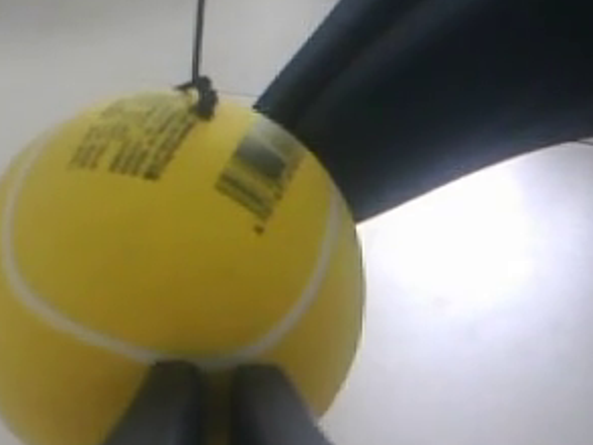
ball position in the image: (162, 282)
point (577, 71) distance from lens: 183 millimetres
